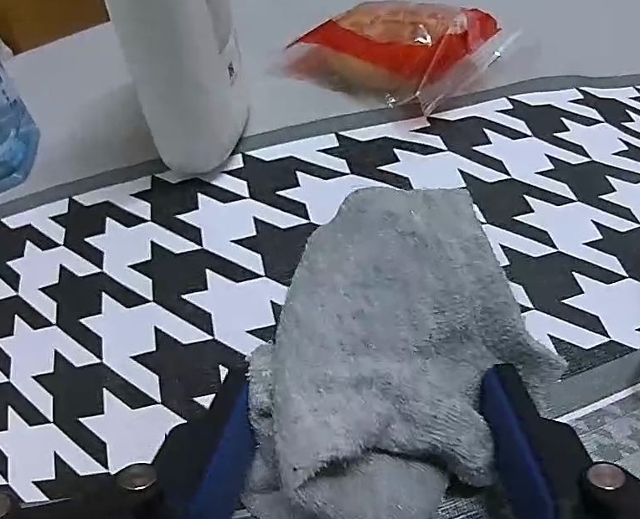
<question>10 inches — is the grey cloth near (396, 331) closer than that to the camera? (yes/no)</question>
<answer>Yes</answer>
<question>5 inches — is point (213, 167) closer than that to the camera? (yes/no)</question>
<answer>No</answer>
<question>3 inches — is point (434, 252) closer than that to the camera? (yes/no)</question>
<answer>No</answer>
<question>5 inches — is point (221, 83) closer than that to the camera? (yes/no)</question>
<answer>No</answer>
